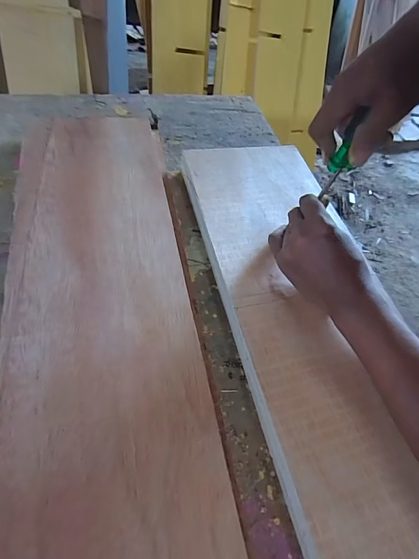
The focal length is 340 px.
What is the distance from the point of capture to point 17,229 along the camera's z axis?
432mm

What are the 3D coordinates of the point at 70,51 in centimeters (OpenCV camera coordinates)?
(-45.2, -75.0, 112.7)

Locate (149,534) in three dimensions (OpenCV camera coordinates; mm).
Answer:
(-47, 201, 270)

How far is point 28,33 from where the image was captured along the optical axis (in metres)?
1.063

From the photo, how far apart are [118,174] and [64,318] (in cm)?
24.3

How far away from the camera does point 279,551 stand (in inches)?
11.56

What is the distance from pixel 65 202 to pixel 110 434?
312mm

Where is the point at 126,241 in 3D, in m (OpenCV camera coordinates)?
(-0.106, -0.050, 0.439)

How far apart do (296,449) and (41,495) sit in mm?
217

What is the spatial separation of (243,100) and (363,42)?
2084 mm

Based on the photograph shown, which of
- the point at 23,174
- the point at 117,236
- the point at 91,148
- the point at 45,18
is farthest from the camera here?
the point at 45,18

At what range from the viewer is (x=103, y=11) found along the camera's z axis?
117.6 centimetres

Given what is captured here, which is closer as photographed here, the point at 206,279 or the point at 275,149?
the point at 206,279

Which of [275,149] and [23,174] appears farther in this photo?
[275,149]

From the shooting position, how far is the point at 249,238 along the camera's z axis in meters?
0.445

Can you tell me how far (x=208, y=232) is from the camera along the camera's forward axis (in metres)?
0.444

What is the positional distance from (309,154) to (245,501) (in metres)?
1.673

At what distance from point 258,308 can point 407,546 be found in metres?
0.241

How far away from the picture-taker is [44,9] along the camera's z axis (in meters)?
1.027

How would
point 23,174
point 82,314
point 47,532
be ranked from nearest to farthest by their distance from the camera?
point 47,532
point 82,314
point 23,174

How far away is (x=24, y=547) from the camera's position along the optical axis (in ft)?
0.847

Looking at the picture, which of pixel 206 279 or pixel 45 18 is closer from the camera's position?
pixel 206 279

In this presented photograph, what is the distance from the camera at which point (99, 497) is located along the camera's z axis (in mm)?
278
